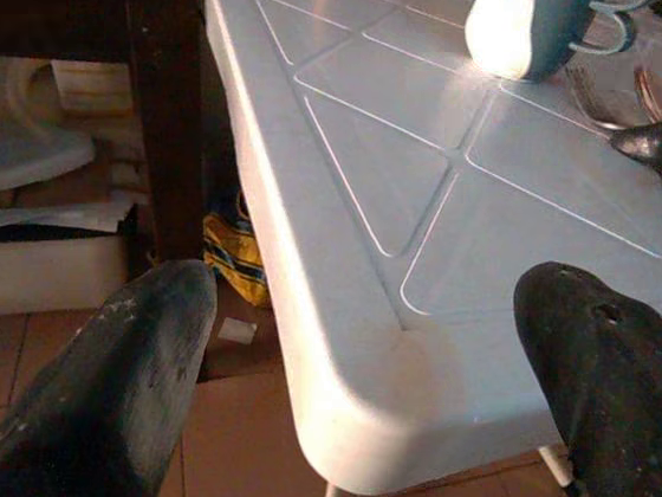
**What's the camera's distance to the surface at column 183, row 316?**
Around 86 millimeters.

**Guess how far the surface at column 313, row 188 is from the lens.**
Around 195 millimeters.

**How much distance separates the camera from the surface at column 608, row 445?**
Around 69 millimeters.

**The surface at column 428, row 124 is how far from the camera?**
Around 258 millimeters.

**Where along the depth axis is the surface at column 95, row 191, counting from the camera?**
Around 822 millimeters.

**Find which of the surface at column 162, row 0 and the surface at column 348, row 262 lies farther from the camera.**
The surface at column 162, row 0.

